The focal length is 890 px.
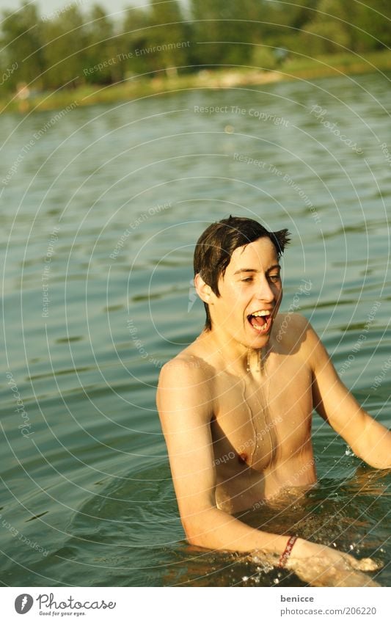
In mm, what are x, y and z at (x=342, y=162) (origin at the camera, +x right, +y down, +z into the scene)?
(3000, -3045, 18266)

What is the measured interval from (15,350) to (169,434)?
194 inches

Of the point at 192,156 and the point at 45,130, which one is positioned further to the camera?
the point at 45,130

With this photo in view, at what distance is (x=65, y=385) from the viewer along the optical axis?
8047 mm

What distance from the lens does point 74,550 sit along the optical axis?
5223 mm

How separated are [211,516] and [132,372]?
3992mm

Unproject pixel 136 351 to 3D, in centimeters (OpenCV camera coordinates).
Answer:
(-57, 39, 875)

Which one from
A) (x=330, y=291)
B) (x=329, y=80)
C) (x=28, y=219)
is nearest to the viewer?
(x=330, y=291)

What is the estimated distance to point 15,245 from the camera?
13.9 metres

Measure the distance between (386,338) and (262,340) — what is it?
403 cm

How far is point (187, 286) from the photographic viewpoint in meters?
10.7

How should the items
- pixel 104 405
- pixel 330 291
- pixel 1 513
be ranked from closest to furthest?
pixel 1 513 < pixel 104 405 < pixel 330 291

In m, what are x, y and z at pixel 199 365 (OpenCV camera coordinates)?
(0.02, 0.28, 4.54)

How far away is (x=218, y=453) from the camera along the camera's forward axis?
4.65m

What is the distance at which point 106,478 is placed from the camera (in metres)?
6.27

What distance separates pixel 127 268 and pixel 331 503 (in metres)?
7.10

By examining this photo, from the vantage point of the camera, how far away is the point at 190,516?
4359mm

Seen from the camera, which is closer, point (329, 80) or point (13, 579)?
point (13, 579)

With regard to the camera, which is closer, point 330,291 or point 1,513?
point 1,513

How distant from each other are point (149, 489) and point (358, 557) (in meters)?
1.89

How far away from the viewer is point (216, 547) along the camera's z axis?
438 centimetres

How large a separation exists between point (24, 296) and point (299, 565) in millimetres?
7483

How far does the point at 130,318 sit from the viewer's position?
9812 millimetres
